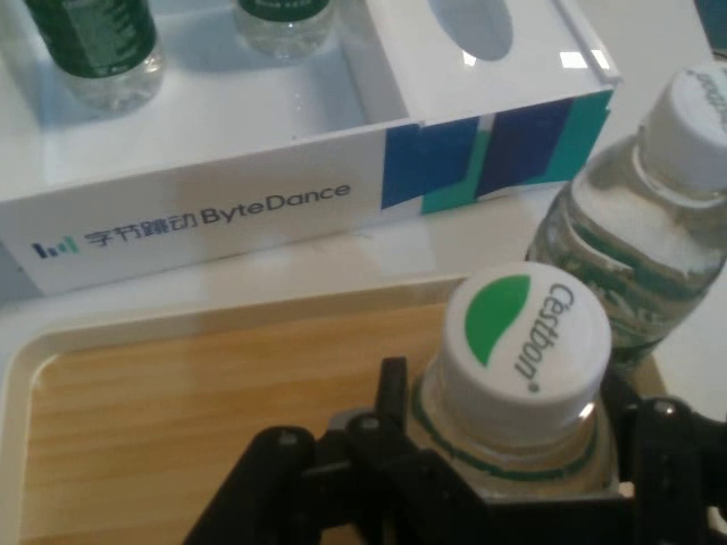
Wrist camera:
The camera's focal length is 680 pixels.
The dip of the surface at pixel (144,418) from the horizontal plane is 0°.
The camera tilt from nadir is 30°.
